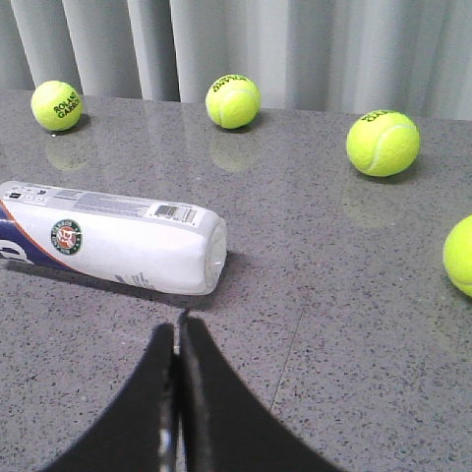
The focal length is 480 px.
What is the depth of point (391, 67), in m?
0.599
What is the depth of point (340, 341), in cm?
34.6
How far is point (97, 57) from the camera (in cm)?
75.2
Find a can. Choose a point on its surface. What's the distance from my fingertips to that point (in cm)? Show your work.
Where the fingertips would meet: at (183, 357), depth: about 11.7 cm
Can: at (155, 245), depth: about 36.3 cm
Forward = object depth - fingertip depth = 36.3 - 11.7 = 24.6 cm
Right of the fingertips: about -1.4 cm
Down from the fingertips: about -1.6 cm
Total distance = sqrt(forward^2 + right^2 + down^2) = sqrt(24.6^2 + (-1.4)^2 + (-1.6)^2) = 24.7 cm
